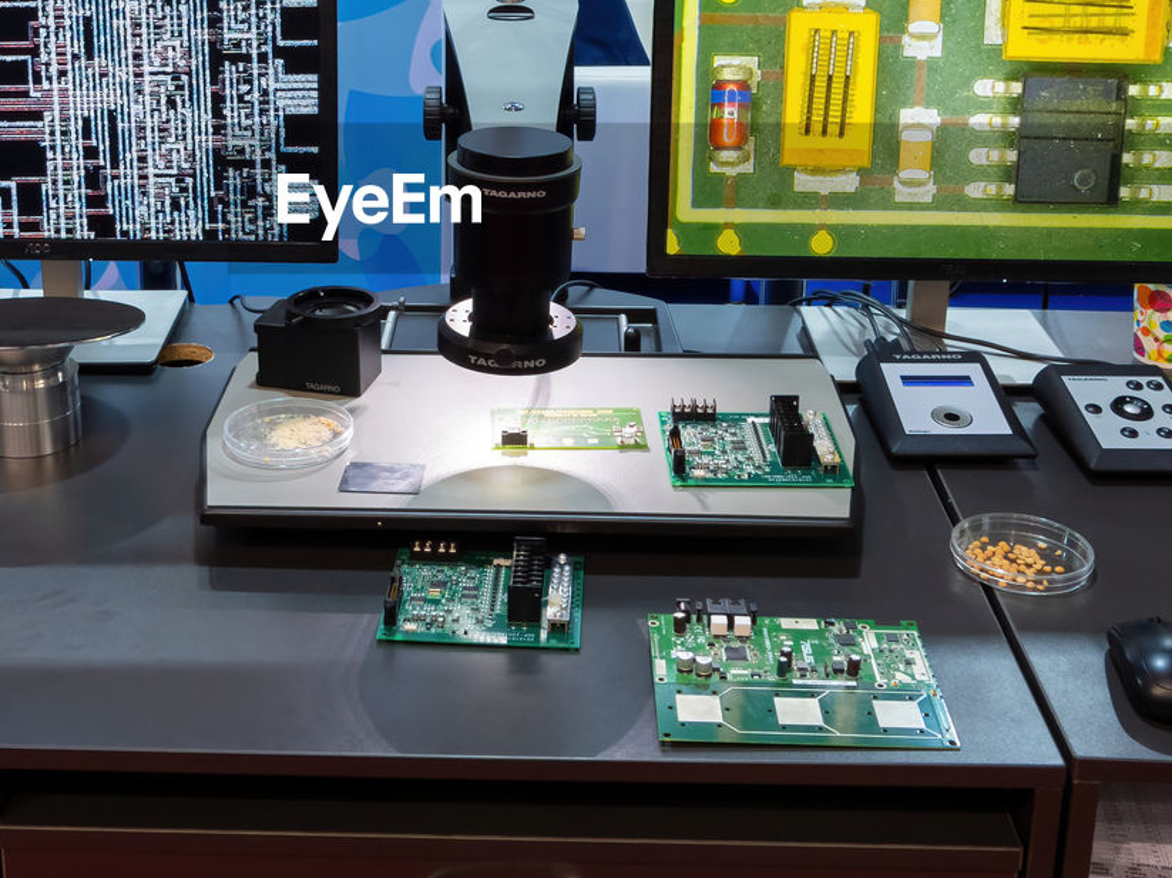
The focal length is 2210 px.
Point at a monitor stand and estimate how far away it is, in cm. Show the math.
Location: (937, 315)
Edge pixels: (805, 328), (1050, 336)
Size in pixels = √((1050 − 805)² + (336 − 328)²) = 245 px
Physical size ≈ 23.6 cm
Distance = focal length × physical size ÷ size in pixels = 2210 × 23.6 ÷ 245 = 212.9 cm
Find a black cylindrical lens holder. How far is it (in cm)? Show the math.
Location: (514, 235)
Edge pixels: (514, 127), (516, 346)
Size in pixels = √((516 − 514)² + (346 − 127)²) = 219 px
Physical size ≈ 16.3 cm
Distance = focal length × physical size ÷ size in pixels = 2210 × 16.3 ÷ 219 = 164.5 cm
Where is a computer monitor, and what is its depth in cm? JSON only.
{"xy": [964, 94], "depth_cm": 196.7}
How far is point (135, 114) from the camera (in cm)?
196.1
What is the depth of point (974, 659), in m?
1.606
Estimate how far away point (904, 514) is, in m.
1.791
